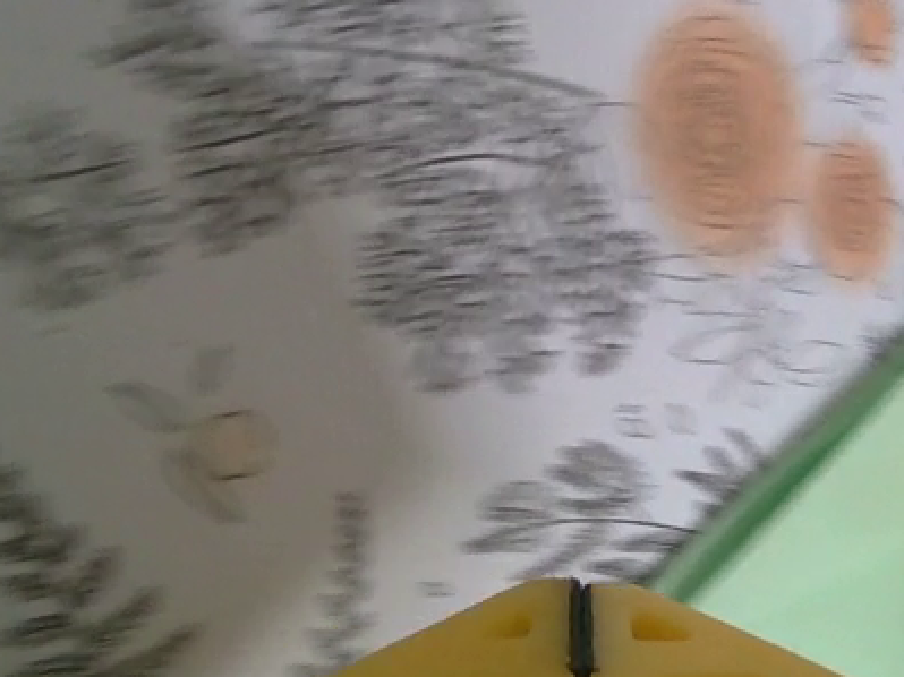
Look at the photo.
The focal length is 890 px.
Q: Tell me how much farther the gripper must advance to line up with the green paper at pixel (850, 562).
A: 6.8 centimeters
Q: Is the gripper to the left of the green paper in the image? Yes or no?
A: yes
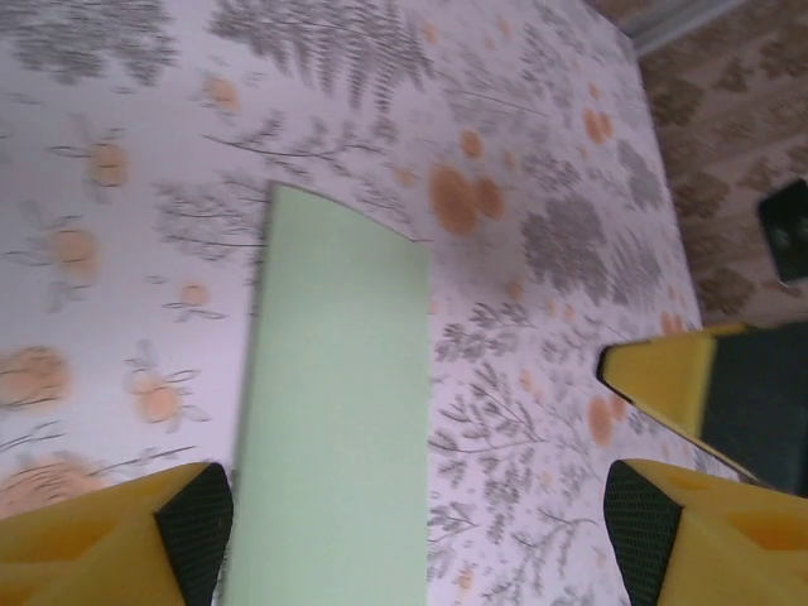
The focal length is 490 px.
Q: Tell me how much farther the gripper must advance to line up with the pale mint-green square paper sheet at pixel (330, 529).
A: 7.8 centimeters
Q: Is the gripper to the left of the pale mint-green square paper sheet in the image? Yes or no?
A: no
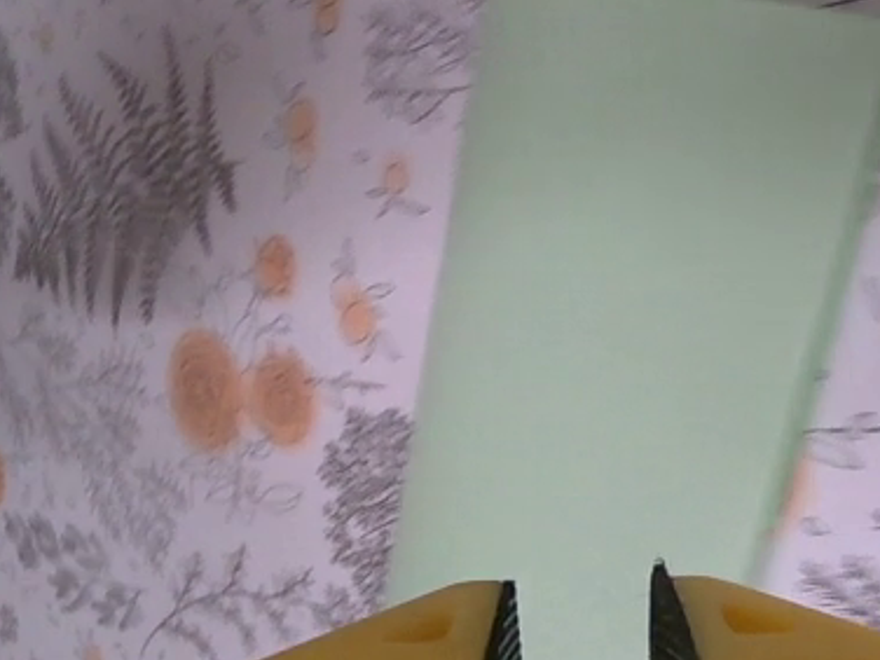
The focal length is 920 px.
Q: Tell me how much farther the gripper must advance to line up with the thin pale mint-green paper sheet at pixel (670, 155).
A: 11.6 centimeters
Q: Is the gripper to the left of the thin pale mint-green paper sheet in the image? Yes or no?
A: yes
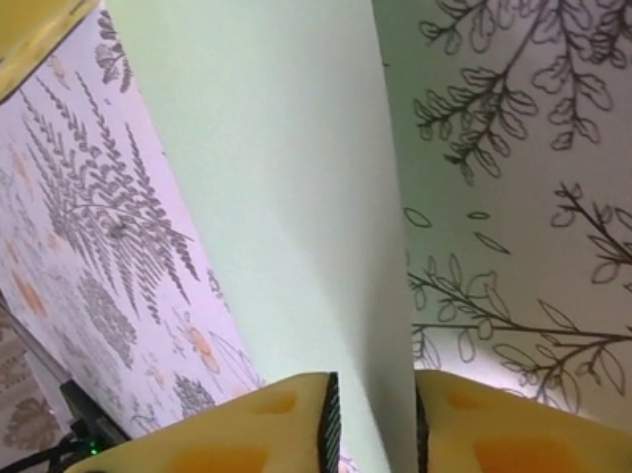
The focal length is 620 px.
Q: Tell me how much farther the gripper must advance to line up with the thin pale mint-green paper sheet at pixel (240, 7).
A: 3.9 centimeters
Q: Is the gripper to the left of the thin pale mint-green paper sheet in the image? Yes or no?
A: no
